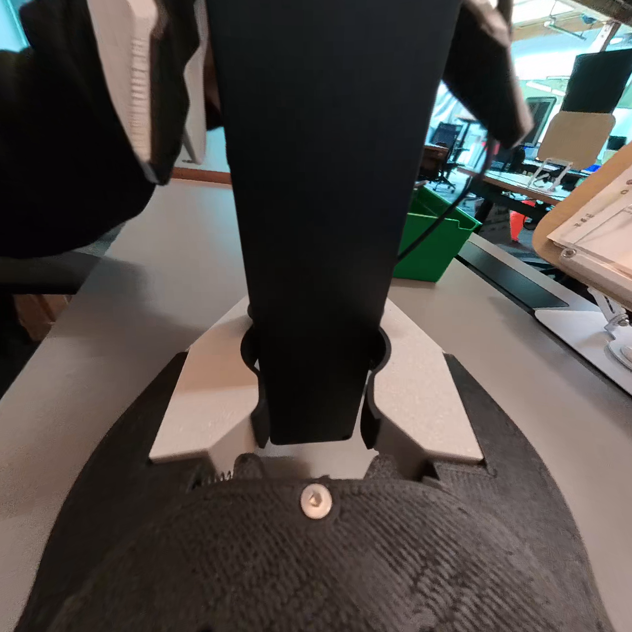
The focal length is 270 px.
Q1. Relative to the camera, is the spot at pixel (592, 512) nearer than the spot at pixel (219, 419)?
A1. No.

Q2. Depth of the spot at pixel (40, 328) from the viewer in m? Roughly is fine. Answer in a sentence.
A2. Along the camera's viewing axis, the spot at pixel (40, 328) is 0.76 meters out.

Q3. How far does the camera sit from the spot at pixel (67, 425) in m? Roughly is fine. Answer in a sentence.
A3. The spot at pixel (67, 425) is at a depth of 0.18 meters.

Q4. how far behind the spot at pixel (601, 580), depth-wise, is the spot at pixel (472, 276) in m? Roughly is fine. Answer in a sentence.
A4. With the spot at pixel (601, 580) set to zero depth, the spot at pixel (472, 276) sits at 0.31 meters.

Q5. Camera distance of the spot at pixel (542, 471) in m? Roughly is fine. Answer in a sentence.
A5. From the viewpoint of this photo, the spot at pixel (542, 471) is 0.06 meters away.

